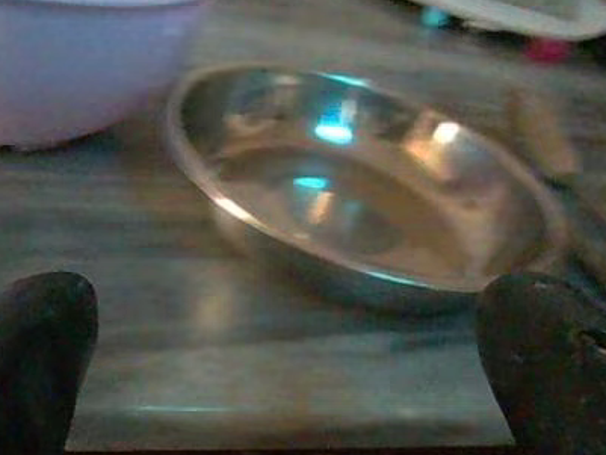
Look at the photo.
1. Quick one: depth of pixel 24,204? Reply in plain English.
Around 18.1 centimeters.
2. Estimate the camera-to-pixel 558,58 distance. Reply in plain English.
Somewhere near 56.7 centimeters.
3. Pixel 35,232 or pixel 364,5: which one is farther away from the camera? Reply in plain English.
It would be pixel 364,5.
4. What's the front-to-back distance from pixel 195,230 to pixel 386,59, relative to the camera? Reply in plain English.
Pixel 386,59 sits 22.3 centimeters further back.
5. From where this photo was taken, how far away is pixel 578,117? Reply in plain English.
The camera is 44.8 centimeters from pixel 578,117.
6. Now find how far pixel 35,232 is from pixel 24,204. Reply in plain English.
Around 1.3 centimeters.
